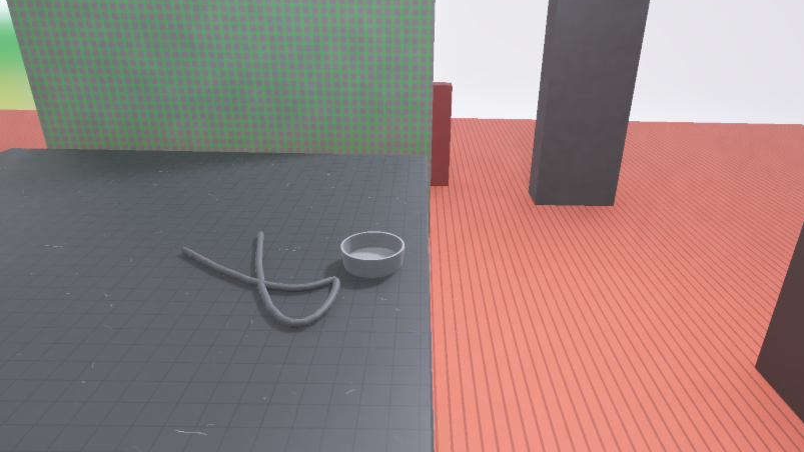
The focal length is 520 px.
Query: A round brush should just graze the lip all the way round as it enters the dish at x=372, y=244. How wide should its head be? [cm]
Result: 6.0
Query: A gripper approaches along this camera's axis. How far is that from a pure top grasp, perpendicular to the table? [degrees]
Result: 65
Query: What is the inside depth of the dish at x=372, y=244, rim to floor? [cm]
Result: 1.7
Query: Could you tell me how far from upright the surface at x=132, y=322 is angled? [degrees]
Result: 90
